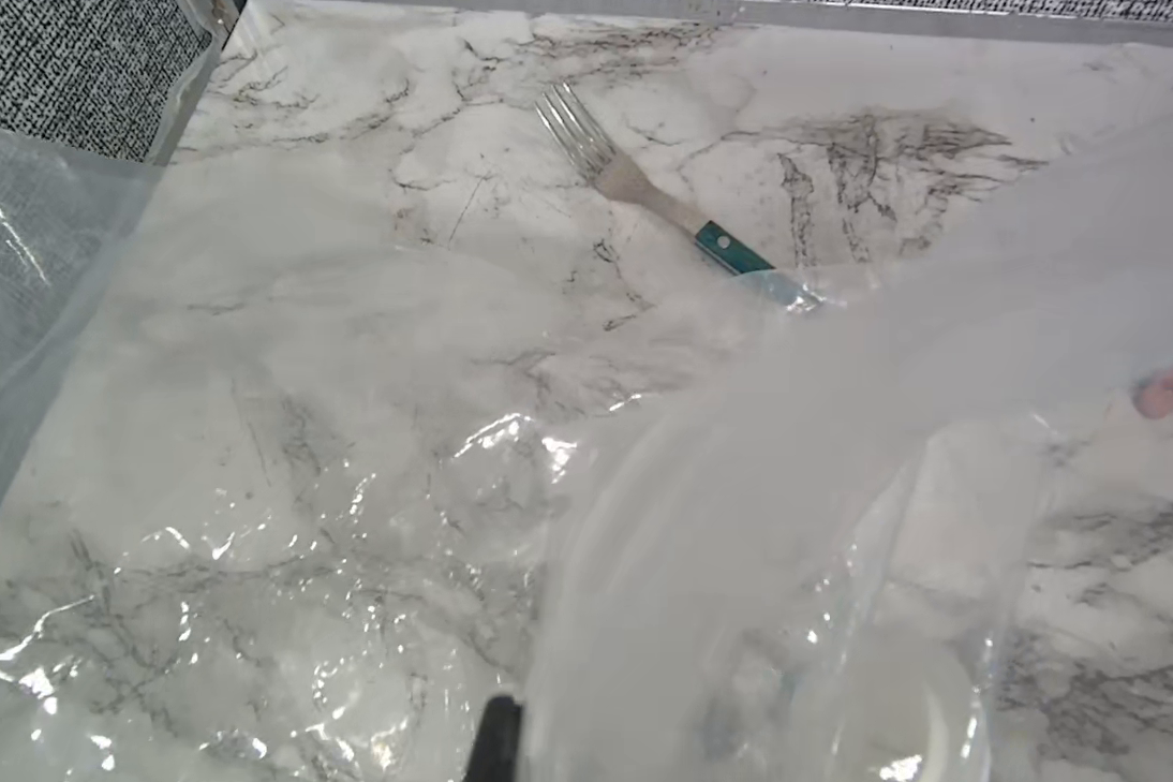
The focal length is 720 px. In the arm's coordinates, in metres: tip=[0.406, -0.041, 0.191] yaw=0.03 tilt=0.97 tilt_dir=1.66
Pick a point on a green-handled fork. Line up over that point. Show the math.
Green-handled fork: at (605, 164)
Spot straight below the gripper: (549, 737)
Offset right in the picture ≈ 0.034 m
Offset up in the picture ≈ 0.235 m
Picture right, in the arm's axes = (cos(yaw), sin(yaw)) = (cos(0.03), sin(0.03)) = (1.000, 0.030)
Picture up, in the arm's axes = (-sin(yaw), cos(yaw)) = (-0.030, 1.000)
Move = offset right × picture right + offset up × picture up = 0.034 × (1.000, 0.030) + 0.235 × (-0.030, 1.000) = (0.027, 0.236) m
Goal = tip + move = (0.406, -0.041) + (0.027, 0.236) = (0.433, 0.195) m
Distance to move = √(0.027² + 0.236²) = 0.238 m
Lined up already (within 0.02 m)? 0.238 ≥ 0.02, so no
